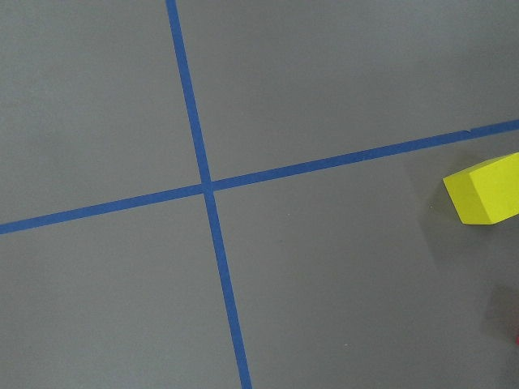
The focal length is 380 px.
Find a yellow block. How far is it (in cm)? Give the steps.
Pixel: (483, 190)
Opposite edges: (479, 164), (502, 219)
Apparent span = √((502 - 479)² + (219 - 164)²) = 60 px
Physical span ≈ 5.2 cm
Depth = focal length × physical span / apparent span = 380 × 5.2 / 60 = 32.9 cm
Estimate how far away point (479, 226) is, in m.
0.373
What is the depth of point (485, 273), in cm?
37.1
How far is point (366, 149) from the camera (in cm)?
37.7
